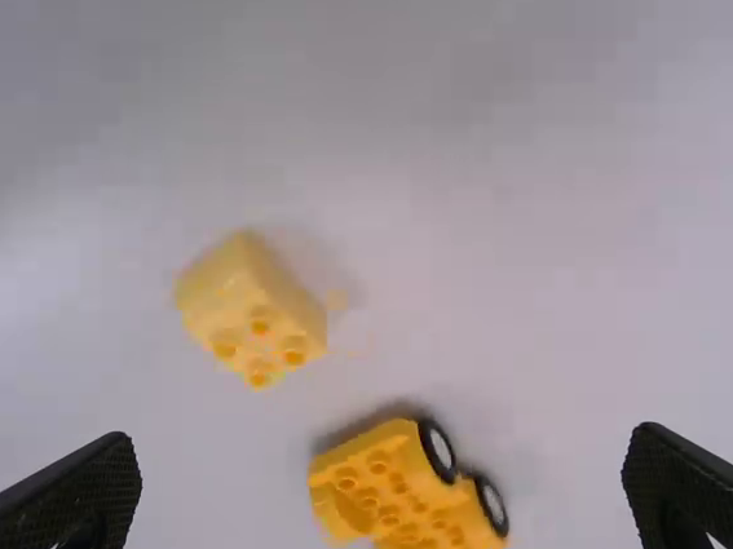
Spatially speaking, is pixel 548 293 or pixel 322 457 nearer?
pixel 548 293

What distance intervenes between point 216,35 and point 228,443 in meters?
0.17

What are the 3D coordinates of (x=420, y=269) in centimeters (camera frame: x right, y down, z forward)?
(1.9, -0.2, 18.1)

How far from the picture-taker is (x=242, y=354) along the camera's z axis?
172mm

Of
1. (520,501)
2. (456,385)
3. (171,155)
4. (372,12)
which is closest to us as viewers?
(372,12)

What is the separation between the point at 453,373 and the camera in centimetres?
20.7

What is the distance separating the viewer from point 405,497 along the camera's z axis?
0.22 m

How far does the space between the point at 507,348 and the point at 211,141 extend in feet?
0.44

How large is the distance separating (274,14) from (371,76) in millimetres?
31

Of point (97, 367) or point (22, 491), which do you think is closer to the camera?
point (22, 491)

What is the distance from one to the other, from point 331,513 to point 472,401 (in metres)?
0.07

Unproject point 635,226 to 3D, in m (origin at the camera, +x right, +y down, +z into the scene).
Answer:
(0.094, -0.017, 0.172)

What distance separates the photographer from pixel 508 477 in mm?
242

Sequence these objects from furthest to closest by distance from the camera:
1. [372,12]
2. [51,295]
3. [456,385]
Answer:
[456,385], [51,295], [372,12]

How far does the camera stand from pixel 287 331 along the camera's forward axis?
6.59 inches

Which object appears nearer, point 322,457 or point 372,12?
point 372,12

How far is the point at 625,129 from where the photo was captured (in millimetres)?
155

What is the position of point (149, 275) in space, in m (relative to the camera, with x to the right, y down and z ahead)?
(-0.077, 0.000, 0.181)

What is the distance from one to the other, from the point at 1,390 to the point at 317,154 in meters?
0.17

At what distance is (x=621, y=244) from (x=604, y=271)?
0.038ft

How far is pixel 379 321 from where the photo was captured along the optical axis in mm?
192

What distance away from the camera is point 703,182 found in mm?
164

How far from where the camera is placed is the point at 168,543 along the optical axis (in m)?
0.27
